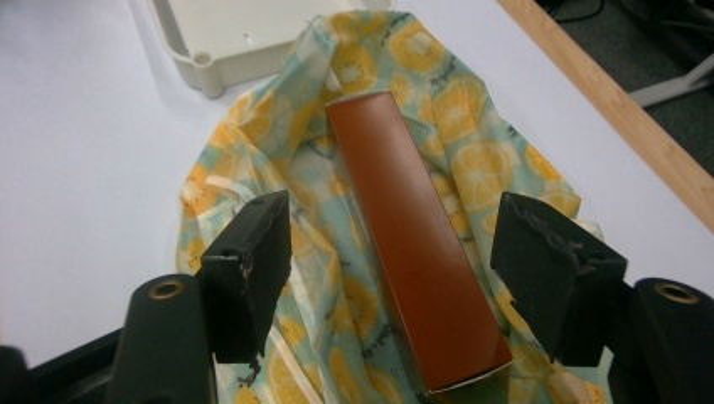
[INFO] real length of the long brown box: 7.2 inches
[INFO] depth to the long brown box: 8.3 inches
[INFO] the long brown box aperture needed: 1.8 inches
